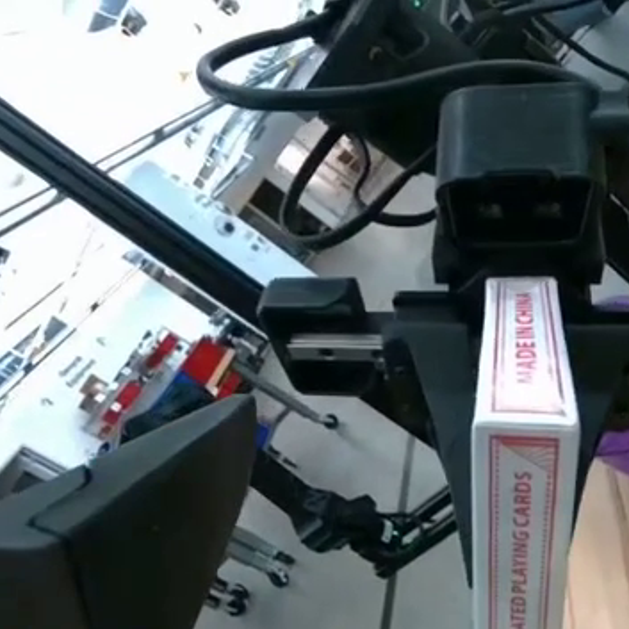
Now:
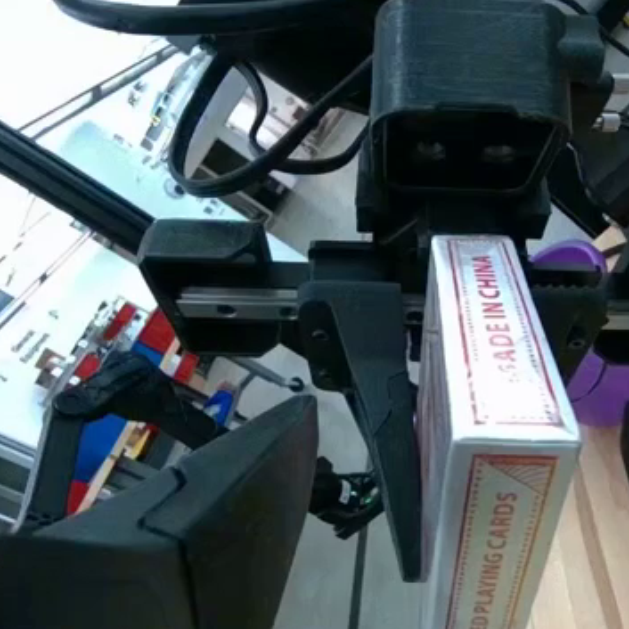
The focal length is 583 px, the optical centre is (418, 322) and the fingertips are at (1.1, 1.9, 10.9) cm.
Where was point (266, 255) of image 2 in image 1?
[360, 306]
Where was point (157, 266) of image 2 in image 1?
[273, 315]
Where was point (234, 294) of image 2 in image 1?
[332, 339]
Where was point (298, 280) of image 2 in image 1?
[383, 325]
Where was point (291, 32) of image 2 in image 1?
[390, 110]
